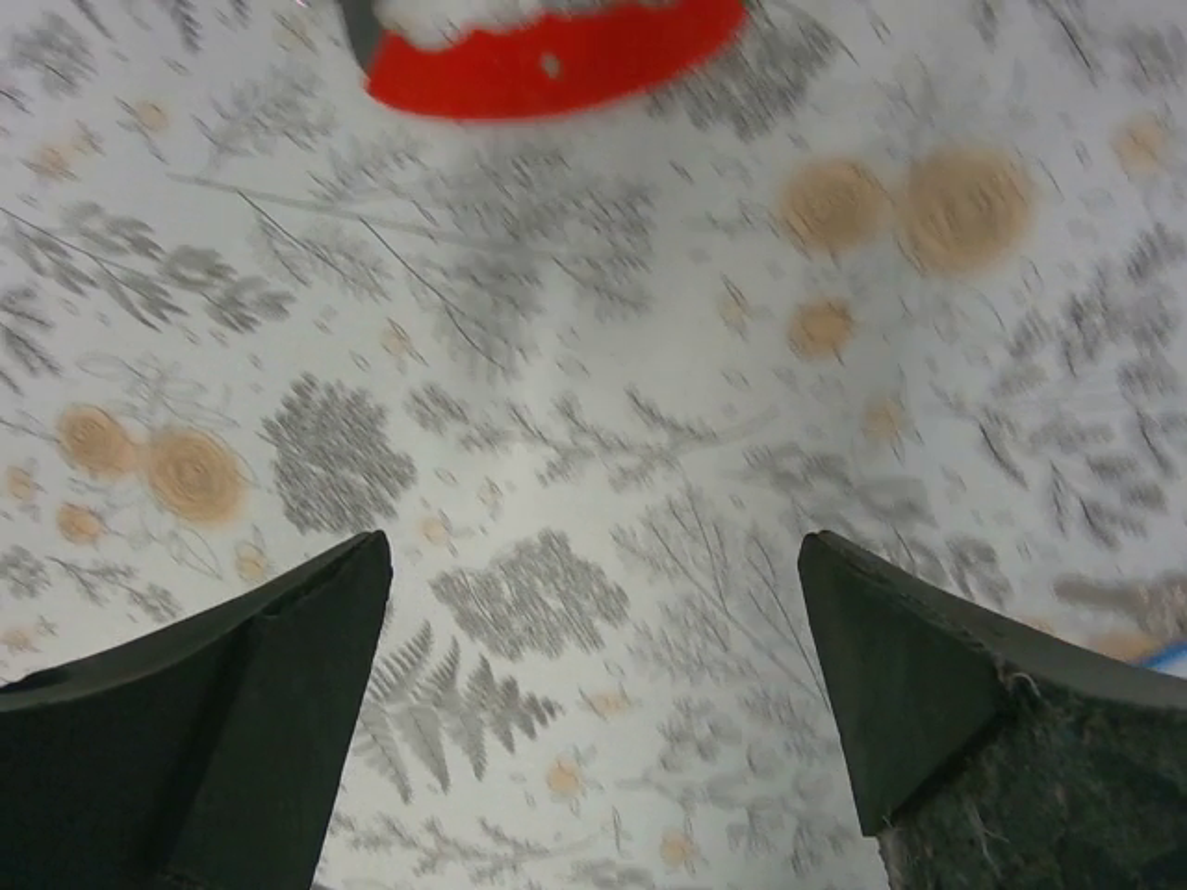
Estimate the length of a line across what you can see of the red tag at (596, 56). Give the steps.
Physical size ~ 11.4 cm
Edges: (367, 87), (730, 39)
Size in pixels = sqrt((730 - 367)**2 + (87 - 39)**2) = 366 px
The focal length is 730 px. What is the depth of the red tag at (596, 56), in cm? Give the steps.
Depth = focal length * physical size / size in pixels = 730 * 11.4 / 366 = 22.7 cm
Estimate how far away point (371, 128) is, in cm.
23.4
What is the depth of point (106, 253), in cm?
25.6
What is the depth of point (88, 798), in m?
0.062
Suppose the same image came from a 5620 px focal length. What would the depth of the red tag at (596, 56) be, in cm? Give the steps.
Depth = focal length * physical size / size in pixels = 5620 * 11.4 / 366 = 175.0 cm
